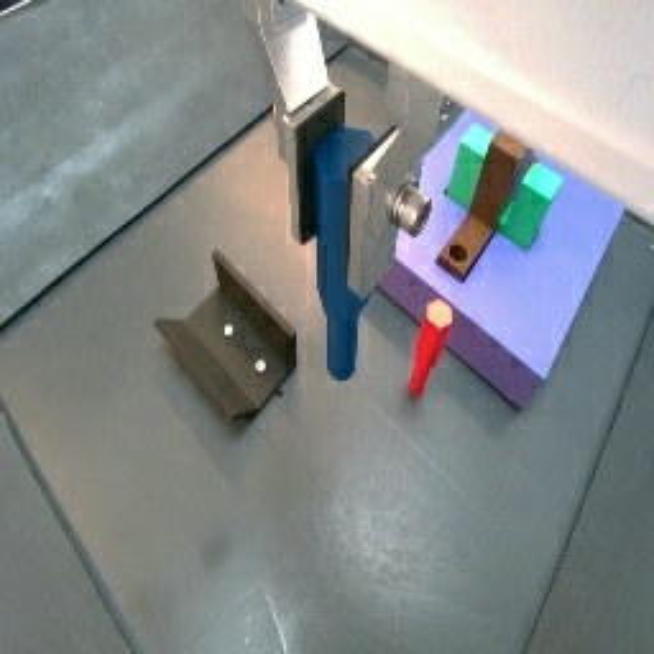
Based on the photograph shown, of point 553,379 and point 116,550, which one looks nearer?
point 116,550

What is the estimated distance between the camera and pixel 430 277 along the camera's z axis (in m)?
0.409

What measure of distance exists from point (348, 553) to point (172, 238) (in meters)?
0.351

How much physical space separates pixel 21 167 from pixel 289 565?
44.1cm

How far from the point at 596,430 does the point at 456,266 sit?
18.7 cm

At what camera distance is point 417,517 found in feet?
1.187

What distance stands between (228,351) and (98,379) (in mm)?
139

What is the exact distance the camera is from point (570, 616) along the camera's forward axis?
1.016ft

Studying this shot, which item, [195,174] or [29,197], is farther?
[195,174]

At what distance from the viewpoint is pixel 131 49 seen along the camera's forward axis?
1.670ft

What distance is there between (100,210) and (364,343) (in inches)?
13.66

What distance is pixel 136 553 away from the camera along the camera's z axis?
0.348 m

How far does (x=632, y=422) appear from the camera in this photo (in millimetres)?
381

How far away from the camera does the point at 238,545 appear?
1.152 ft

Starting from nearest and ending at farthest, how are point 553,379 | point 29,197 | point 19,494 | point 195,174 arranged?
point 19,494
point 553,379
point 29,197
point 195,174

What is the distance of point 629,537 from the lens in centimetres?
32.7

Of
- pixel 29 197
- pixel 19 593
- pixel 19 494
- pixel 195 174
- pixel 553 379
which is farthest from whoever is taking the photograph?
pixel 195 174

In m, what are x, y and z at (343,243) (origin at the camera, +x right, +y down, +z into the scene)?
(0.008, -0.022, 0.142)

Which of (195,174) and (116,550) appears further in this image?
(195,174)

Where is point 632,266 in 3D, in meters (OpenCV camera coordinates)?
(0.386, -0.055, 0.487)

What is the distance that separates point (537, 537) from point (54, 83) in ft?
2.071

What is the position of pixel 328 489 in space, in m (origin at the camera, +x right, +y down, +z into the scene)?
(0.008, 0.114, 0.373)

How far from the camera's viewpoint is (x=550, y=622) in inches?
12.39
